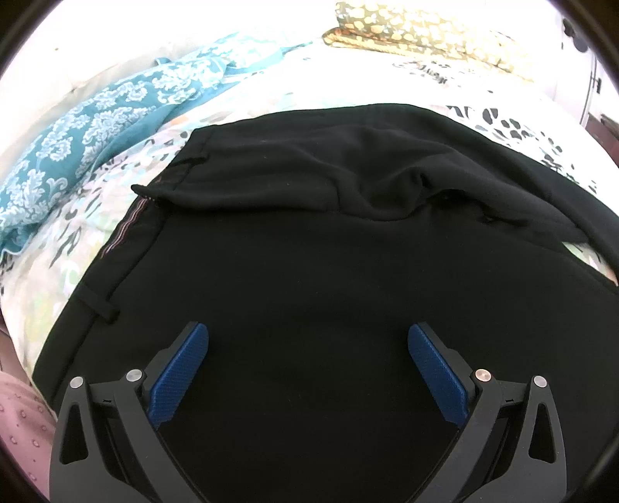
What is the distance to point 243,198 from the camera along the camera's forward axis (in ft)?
0.481

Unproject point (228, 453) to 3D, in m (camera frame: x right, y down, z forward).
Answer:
(-0.036, 0.091, 0.077)

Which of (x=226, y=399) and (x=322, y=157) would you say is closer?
(x=226, y=399)

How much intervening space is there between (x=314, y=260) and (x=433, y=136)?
0.592ft

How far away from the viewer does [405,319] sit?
107 mm

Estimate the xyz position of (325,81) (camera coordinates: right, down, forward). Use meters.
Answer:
(0.038, -0.344, 0.378)

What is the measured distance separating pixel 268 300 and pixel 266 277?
0.013 meters

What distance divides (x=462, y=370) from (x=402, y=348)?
3.8 cm

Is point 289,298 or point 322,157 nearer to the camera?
point 289,298

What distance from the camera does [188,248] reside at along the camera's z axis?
14.0 centimetres

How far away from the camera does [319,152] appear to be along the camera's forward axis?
171 millimetres

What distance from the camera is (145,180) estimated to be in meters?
0.233

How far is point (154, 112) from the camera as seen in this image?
1.097 feet

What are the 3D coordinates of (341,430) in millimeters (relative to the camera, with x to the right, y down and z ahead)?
(15, 76, 82)

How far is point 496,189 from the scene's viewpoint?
12.7 cm

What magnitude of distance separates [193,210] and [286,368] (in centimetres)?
12.2

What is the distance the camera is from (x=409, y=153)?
6.18 inches

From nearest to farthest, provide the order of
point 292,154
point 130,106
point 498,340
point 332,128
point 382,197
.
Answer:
1. point 498,340
2. point 382,197
3. point 292,154
4. point 332,128
5. point 130,106

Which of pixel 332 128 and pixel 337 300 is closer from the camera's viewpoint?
pixel 337 300

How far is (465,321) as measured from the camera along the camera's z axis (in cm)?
10.2

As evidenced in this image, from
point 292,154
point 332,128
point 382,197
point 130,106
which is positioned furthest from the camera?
point 130,106

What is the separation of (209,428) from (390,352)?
0.094 m

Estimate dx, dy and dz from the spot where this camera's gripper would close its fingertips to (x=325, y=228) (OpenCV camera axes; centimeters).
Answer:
(1.1, -5.1, 0.5)

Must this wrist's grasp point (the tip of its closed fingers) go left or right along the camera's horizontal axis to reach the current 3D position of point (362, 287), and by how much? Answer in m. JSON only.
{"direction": "right", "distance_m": 0.029}

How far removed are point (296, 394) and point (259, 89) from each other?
49.9 cm

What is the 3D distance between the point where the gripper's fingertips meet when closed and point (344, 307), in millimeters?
28

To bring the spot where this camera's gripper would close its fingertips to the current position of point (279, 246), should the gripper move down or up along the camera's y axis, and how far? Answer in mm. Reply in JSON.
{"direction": "up", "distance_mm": 40}
